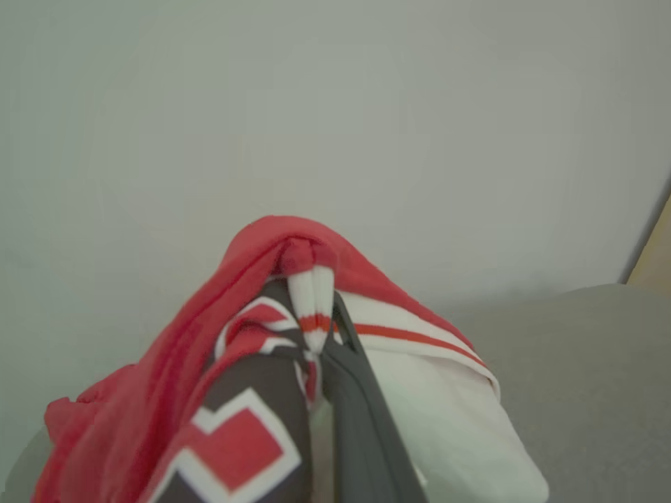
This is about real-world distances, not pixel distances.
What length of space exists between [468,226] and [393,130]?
0.216m

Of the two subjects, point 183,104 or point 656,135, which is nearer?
point 183,104

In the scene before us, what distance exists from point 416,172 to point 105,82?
1.250 ft

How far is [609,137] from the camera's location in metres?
0.643

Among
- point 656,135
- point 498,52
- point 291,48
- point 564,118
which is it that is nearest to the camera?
point 291,48

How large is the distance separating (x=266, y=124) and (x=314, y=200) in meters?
0.108

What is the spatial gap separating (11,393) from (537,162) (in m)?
0.820

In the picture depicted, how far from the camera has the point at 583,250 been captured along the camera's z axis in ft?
2.433

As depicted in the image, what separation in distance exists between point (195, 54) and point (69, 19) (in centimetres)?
10.9

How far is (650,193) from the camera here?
0.738 m

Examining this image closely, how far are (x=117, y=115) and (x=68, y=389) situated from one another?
0.338 meters

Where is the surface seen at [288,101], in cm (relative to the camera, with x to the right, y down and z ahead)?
(-5.6, -17.0, 39.4)

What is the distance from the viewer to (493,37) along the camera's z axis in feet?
1.547

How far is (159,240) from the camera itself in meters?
0.383

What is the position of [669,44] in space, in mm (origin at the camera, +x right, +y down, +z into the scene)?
(581, -361, 609)

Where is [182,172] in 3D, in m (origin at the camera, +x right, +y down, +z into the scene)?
(-0.172, -0.087, 0.371)

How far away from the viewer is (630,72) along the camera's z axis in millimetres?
605

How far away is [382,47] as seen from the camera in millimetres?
418

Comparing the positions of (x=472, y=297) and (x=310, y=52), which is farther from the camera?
(x=472, y=297)

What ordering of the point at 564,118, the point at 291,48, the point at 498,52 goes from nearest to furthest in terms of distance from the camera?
the point at 291,48
the point at 498,52
the point at 564,118

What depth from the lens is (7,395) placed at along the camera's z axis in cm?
35.8

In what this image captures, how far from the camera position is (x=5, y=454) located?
14.85 inches

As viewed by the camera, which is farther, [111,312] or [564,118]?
[564,118]
